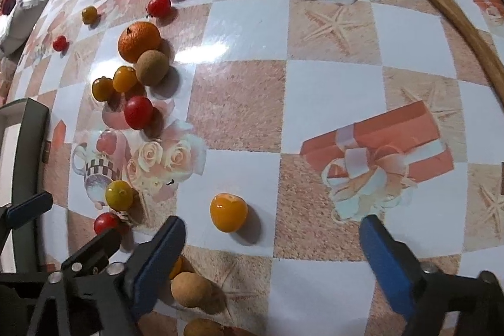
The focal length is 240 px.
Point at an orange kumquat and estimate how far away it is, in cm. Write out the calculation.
Pixel: (229, 212)
Edges: (222, 232), (234, 194)
Span in pixels = sqrt((234 - 222)^2 + (232 - 194)^2) = 40 px
Actual span: about 2.2 cm
Distance from the camera = focal length * actual span / span in pixels = 240 * 2.2 / 40 = 13.2 cm
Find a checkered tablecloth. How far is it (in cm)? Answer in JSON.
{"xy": [355, 99], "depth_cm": 14.3}
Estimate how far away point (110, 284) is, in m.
0.058
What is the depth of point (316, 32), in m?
0.154
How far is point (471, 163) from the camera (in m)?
0.125
